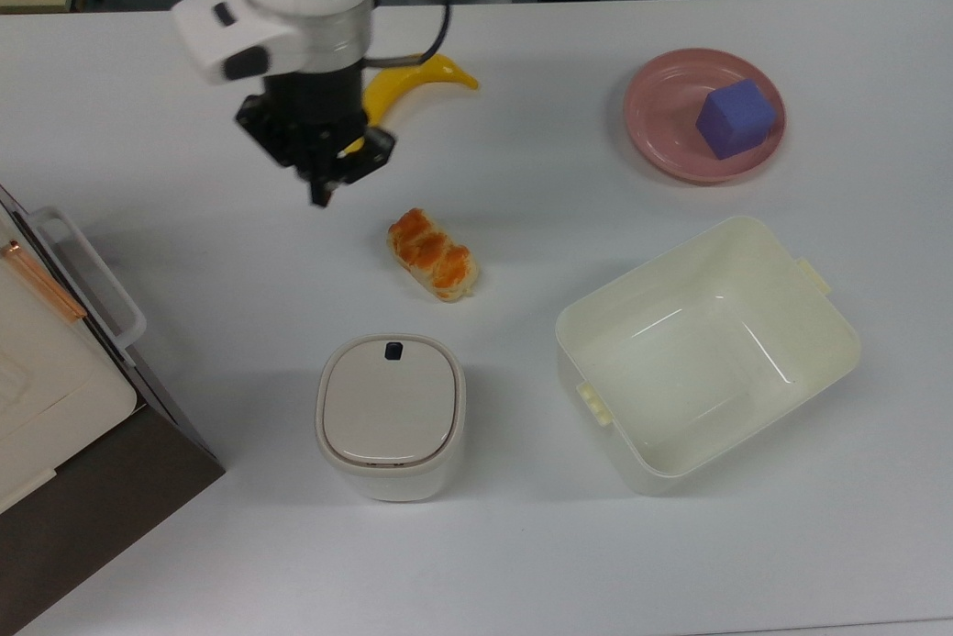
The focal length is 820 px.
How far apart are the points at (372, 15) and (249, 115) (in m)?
0.153
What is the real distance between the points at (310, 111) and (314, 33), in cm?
7.7
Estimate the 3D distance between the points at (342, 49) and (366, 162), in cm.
12.8
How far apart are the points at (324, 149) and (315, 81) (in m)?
0.089
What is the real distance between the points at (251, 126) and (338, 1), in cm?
17.8
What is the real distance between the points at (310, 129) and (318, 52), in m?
0.113
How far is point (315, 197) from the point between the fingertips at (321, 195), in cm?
1.4
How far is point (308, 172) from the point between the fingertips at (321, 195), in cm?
4.4
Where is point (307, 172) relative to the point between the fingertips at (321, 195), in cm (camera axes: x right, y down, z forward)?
-0.1, -1.4, -4.2
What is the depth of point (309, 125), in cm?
63.9
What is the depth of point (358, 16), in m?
0.532
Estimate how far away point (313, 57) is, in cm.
54.1
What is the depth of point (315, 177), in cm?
69.3
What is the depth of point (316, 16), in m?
0.514
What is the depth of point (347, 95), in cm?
59.2
